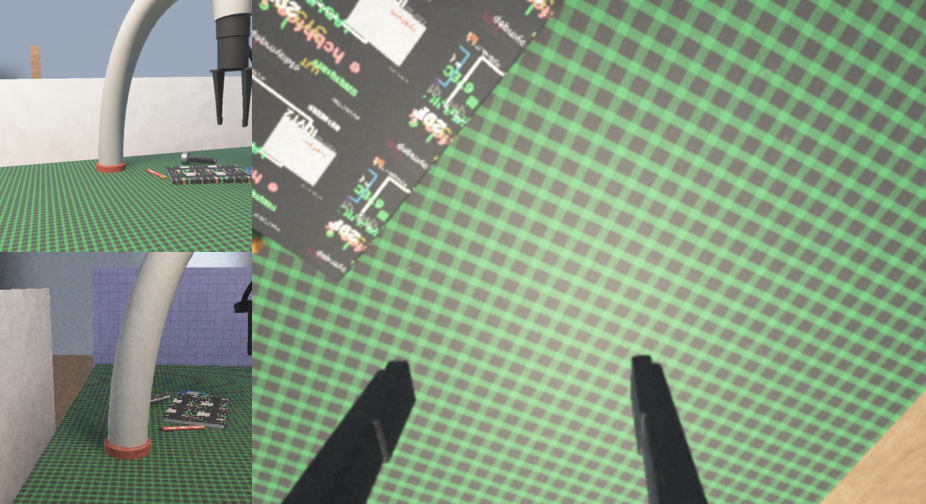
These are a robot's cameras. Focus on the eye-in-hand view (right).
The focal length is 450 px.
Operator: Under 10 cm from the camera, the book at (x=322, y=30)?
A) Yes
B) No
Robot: B
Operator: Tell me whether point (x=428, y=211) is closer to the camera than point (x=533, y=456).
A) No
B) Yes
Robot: B
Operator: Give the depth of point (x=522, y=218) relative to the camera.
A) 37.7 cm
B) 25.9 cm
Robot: B
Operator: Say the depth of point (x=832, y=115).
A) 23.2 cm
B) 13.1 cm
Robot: A
